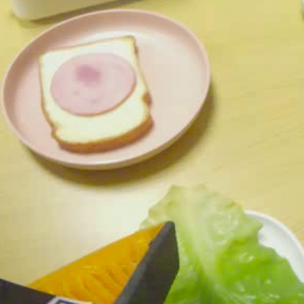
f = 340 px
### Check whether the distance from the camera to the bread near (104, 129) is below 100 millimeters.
No

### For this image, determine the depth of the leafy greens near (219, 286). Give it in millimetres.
197

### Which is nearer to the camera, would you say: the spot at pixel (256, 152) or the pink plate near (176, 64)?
spot at pixel (256, 152)

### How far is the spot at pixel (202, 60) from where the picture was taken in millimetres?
317

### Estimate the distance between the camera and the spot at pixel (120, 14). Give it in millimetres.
361

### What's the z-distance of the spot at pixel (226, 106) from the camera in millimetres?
327

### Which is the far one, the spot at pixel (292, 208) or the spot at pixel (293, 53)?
spot at pixel (293, 53)

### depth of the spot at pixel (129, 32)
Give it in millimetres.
370

